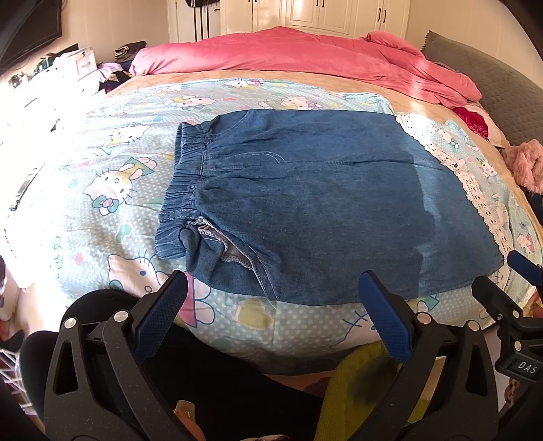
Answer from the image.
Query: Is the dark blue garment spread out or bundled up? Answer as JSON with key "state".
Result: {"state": "spread out"}
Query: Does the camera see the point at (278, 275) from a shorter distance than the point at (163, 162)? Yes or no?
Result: Yes.
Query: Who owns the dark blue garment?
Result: The photo can't tell me who owns it.
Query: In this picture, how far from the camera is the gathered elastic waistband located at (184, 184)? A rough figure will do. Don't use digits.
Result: Twenty centimetres.
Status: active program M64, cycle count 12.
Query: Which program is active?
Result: The active program is M64.
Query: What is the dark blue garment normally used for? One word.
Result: Wearing
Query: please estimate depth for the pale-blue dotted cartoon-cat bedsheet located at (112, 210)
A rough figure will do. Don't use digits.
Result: Twenty centimetres.
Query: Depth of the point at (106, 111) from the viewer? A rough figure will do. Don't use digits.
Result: Forty-one centimetres.
